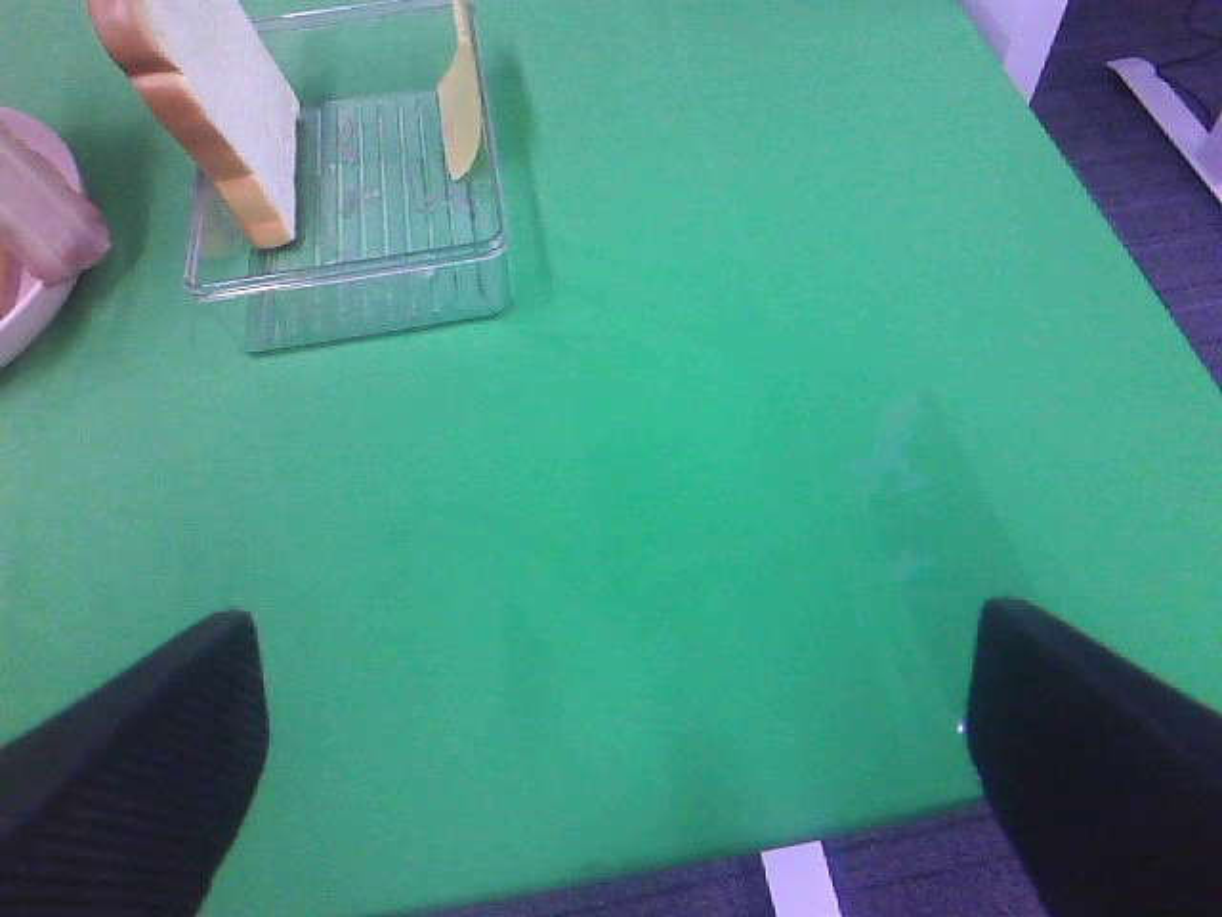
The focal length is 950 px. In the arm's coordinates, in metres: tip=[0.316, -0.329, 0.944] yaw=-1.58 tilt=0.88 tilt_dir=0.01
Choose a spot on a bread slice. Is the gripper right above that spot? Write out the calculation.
Bread slice: at (193, 56)
Going straight down, the gripper lands at: (606, 848)
Gap right in the picture ≈ -0.167 m
Gap up in the picture ≈ 0.291 m
Picture right, in the arm's axes = (cos(yaw), sin(yaw)) = (cos(-1.58), sin(-1.58)) = (-0.009, -1.000)
Picture up, in the arm's axes = (-sin(yaw), cos(yaw)) = (1.000, -0.009)
Move = gap right × picture right + gap up × picture up = -0.167 × (-0.009, -1.000) + 0.291 × (1.000, -0.009) = (0.293, 0.164) m
Goal = tip + move = (0.316, -0.329) + (0.293, 0.164) = (0.609, -0.165) m
Distance to move = √(0.293² + 0.164²) = 0.336 m
Lined up (within 0.02 m)? 0.336 ≥ 0.02, so no
